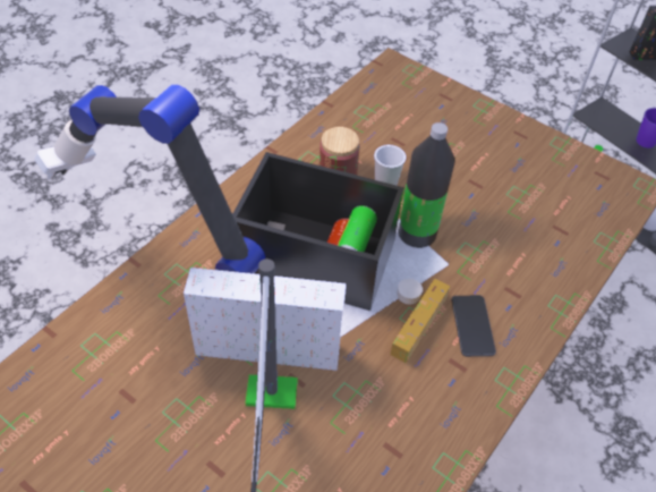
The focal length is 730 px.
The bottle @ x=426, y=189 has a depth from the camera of 1.5 meters.
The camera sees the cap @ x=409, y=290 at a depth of 1.5 meters.
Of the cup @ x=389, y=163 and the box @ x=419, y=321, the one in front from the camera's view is the box.
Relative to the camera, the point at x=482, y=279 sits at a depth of 1.6 meters.
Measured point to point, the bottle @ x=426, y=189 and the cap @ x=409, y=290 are 0.2 meters apart.
